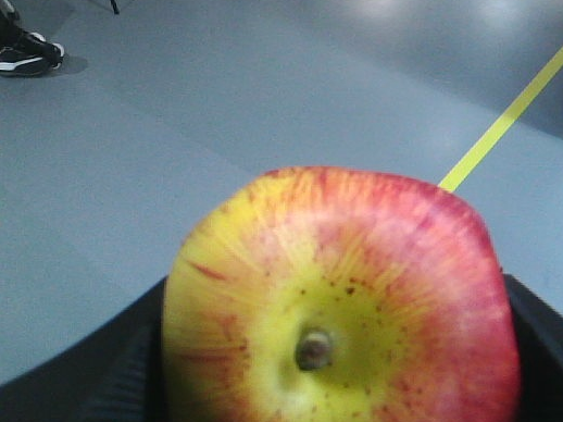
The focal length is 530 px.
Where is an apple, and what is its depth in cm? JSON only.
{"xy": [338, 312], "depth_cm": 9.6}
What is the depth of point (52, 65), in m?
2.187
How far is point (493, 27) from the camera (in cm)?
235.8
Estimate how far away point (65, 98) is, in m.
2.110
